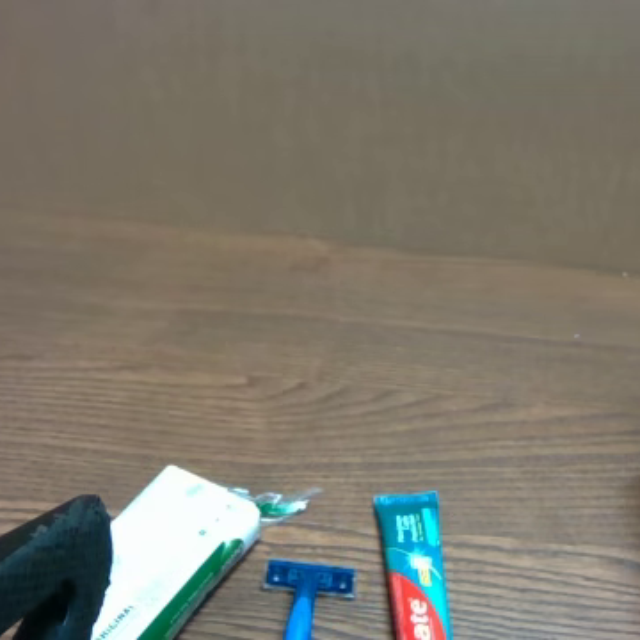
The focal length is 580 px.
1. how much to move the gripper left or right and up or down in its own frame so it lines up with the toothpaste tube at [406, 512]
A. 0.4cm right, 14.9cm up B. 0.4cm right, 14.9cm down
B. 0.4cm right, 14.9cm down
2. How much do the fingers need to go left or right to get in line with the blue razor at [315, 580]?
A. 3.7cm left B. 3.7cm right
A. 3.7cm left
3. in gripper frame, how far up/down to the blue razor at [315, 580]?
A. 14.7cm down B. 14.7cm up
A. 14.7cm down
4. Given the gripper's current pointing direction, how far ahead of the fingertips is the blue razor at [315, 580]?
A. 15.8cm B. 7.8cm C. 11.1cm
C. 11.1cm
